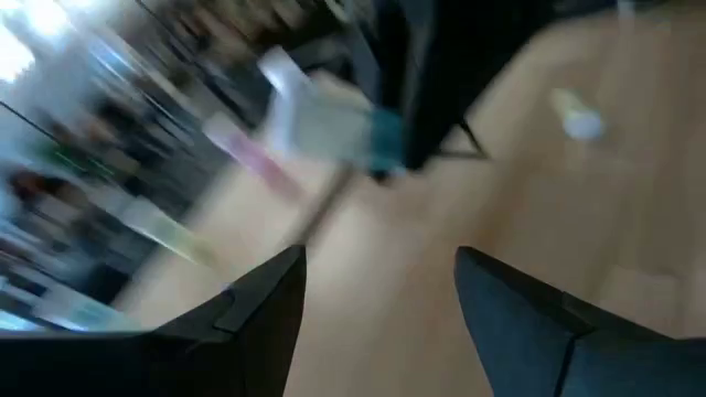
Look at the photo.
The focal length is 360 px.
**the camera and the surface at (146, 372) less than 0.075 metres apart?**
Yes

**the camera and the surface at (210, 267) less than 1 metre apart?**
Yes

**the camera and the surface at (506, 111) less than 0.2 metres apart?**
No

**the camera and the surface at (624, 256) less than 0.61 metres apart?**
Yes

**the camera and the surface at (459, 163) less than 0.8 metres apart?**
Yes

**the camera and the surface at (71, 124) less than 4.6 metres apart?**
Yes

